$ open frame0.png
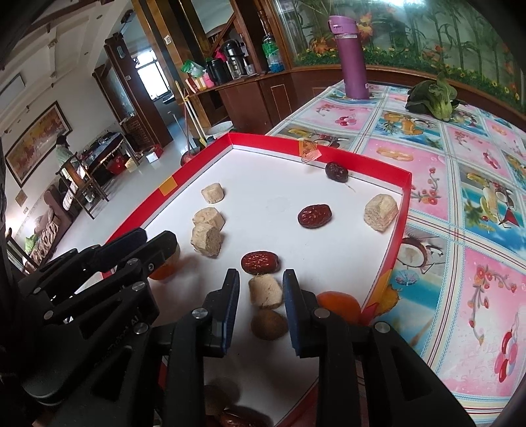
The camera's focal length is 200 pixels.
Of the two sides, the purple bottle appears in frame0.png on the right.
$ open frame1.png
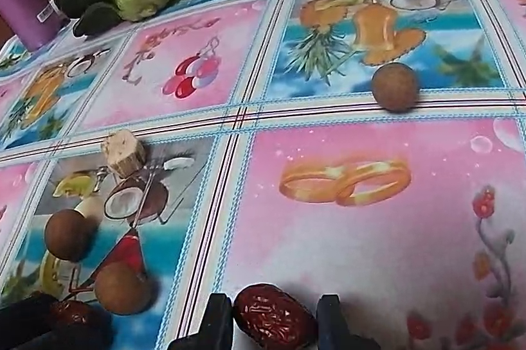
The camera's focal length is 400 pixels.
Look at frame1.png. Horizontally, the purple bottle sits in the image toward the left.
